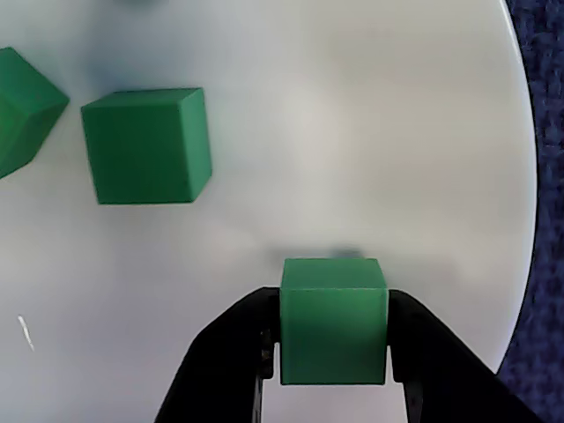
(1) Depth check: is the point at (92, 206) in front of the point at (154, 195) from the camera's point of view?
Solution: no
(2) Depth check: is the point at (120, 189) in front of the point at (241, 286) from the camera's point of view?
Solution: yes
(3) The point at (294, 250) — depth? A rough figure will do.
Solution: 12 cm
